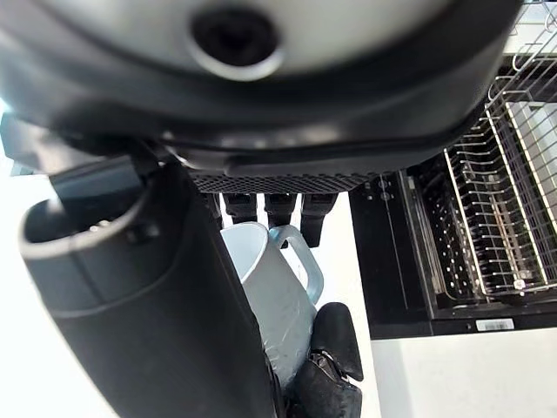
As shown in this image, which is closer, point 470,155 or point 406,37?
point 406,37

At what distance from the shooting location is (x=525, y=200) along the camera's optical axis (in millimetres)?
443

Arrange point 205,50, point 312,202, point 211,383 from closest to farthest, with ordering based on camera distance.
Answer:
point 205,50 → point 211,383 → point 312,202

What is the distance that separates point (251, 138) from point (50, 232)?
1.65 inches

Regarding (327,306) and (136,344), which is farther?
(327,306)

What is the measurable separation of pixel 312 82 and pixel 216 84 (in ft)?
0.06

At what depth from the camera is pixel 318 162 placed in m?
0.06

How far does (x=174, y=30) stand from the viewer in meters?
0.04

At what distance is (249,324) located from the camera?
7.1 centimetres

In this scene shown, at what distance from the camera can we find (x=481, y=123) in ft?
1.59

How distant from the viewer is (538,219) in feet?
1.41

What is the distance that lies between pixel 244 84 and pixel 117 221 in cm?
3.3

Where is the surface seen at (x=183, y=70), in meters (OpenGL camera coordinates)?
(-0.015, 0.023, -0.042)

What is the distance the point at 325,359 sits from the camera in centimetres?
11.5

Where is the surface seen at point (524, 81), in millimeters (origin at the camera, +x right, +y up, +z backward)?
(462, 255, -483)

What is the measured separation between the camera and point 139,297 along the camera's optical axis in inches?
1.86

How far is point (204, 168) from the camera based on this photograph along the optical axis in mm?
61

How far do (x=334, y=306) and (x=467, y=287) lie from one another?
376mm

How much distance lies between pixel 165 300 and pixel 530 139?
65.2cm

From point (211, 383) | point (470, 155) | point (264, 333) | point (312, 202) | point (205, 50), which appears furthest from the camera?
point (470, 155)

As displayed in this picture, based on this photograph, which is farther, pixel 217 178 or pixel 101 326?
pixel 217 178

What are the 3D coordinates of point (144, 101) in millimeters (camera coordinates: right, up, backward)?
(-22, 19, -44)

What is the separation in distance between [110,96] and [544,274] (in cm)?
56.9
